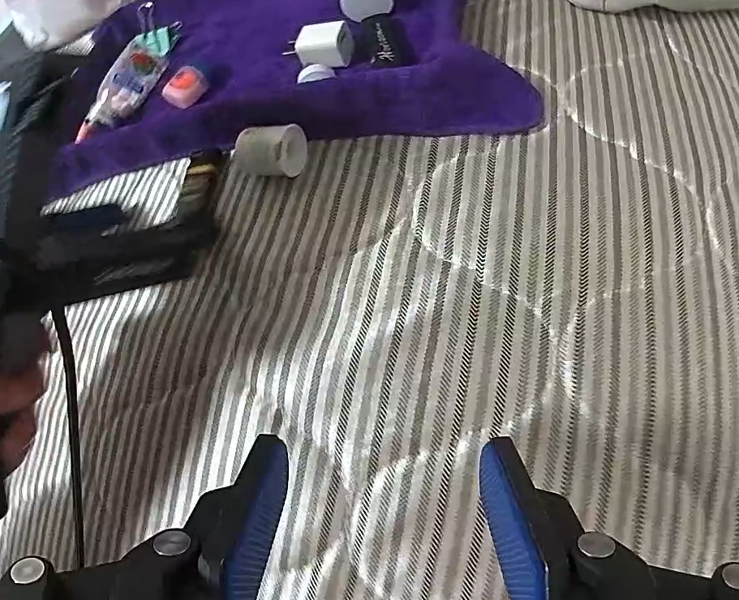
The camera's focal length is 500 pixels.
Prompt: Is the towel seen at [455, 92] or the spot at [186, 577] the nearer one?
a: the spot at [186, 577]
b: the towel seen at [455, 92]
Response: a

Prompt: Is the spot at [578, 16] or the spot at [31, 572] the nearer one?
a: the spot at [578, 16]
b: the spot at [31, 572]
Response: b

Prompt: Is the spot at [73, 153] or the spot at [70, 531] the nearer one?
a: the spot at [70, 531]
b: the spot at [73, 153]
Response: a

